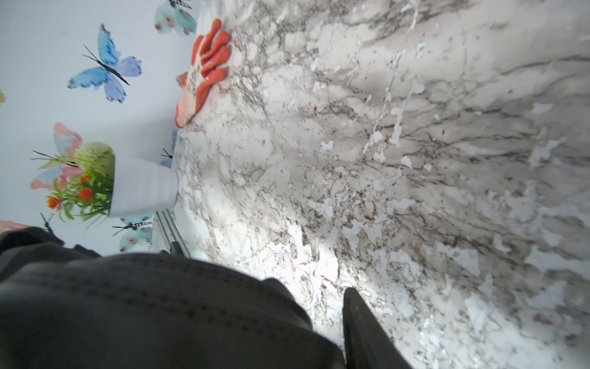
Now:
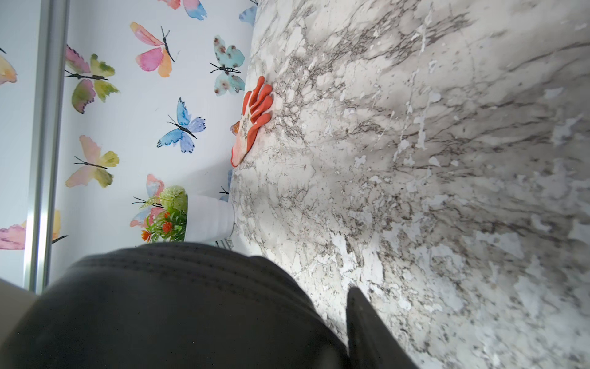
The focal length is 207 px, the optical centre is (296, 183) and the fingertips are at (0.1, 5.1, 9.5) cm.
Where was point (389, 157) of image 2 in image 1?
[359, 148]
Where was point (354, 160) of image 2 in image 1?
[319, 145]
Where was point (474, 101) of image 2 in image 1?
[460, 101]
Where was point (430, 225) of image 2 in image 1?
[392, 229]
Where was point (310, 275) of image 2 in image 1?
[261, 263]
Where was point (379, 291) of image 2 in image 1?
[331, 287]
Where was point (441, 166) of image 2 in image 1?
[412, 168]
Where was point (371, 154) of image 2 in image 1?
[340, 141]
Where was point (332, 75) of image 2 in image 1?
[304, 36]
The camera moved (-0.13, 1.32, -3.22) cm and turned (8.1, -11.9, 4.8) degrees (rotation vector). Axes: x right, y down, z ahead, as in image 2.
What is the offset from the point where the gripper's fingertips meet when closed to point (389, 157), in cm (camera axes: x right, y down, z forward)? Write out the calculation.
Match in image 1: (359, 148)
Lens distortion: small
Corrected for the turn = (359, 148) rotated by (-8.1, 11.9, -4.8) degrees = (406, 168)
Shift in x = 406 − 389 = 17 px
Pixels from centre = 406 − 296 = 110 px
Depth = (focal length × move right − pixels from centre × move ahead) ÷ shift = (207 × (-0.13) − 110 × (-3.22)) ÷ 17 = (-26.91 − (-354.2)) ÷ 17 = 327.29 ÷ 17 = 19.3 cm
Right of the camera ≈ 8.7 cm
Down from the camera ≈ -2.2 cm
Offset = (right, down, depth) − fingertips = (8.7, -2.2, 19.3) − (0.1, 5.1, 9.5) = (8.6, -7.3, 9.8) cm
Would closing now pinch that exact spot? no
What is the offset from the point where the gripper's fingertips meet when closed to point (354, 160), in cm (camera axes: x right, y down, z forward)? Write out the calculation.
Match in image 1: (319, 145)
Lens distortion: small
Corrected for the turn = (319, 145) rotated by (-8.1, 11.9, -4.8) degrees = (361, 170)
Shift in y = 170 − 160 = 10 px
Pixels from centre = 170 − 183 = -13 px
Depth = (focal length × move down − pixels from centre × move ahead) ÷ shift = (207 × 1.32 − (-13) × (-3.22)) ÷ 10 = (273.24 − 41.86) ÷ 10 = 231.38 ÷ 10 = 23.1 cm
Right of the camera ≈ 6.5 cm
Down from the camera ≈ -2.3 cm
Offset = (right, down, depth) − fingertips = (6.5, -2.3, 23.1) − (0.1, 5.1, 9.5) = (6.4, -7.4, 13.6) cm
Would closing now pinch that exact spot? no
